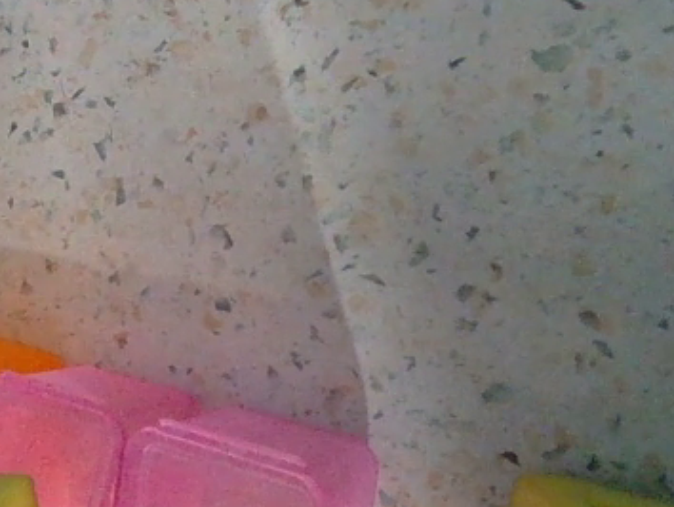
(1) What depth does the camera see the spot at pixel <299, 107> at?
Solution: Roughly 11.0 centimetres
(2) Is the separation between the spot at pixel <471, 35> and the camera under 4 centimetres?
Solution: No
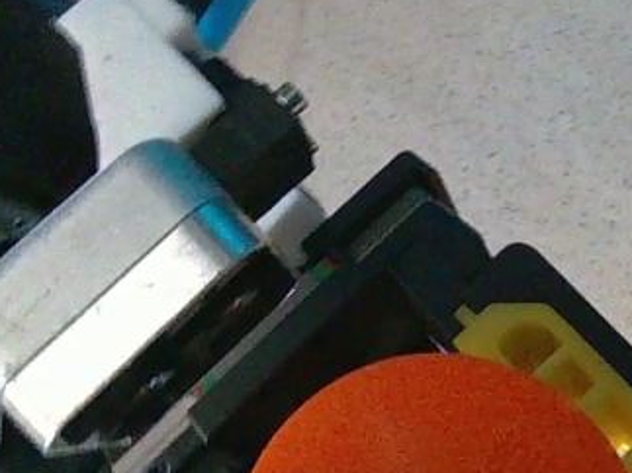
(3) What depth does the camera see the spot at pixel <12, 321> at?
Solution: Roughly 10.6 centimetres
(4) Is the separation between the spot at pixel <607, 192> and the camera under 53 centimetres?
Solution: Yes
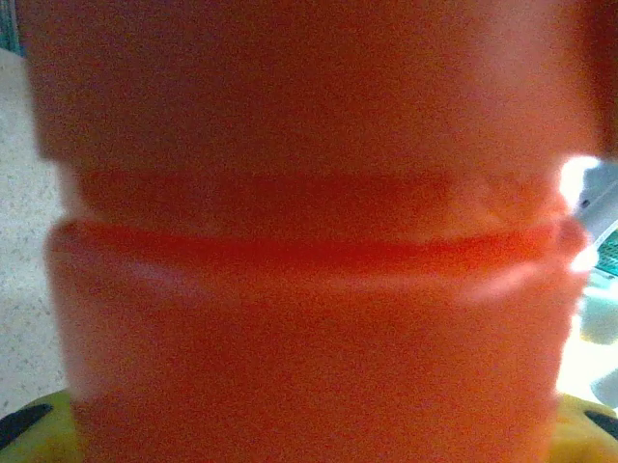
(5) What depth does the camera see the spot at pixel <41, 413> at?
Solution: Roughly 6.1 centimetres
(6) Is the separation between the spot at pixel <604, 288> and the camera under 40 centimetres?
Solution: No
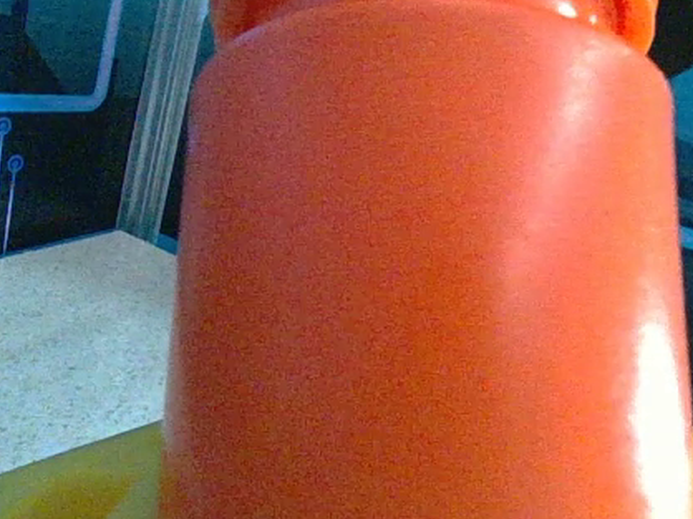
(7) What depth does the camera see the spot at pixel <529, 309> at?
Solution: Roughly 4.9 centimetres
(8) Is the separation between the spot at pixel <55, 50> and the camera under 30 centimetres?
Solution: No
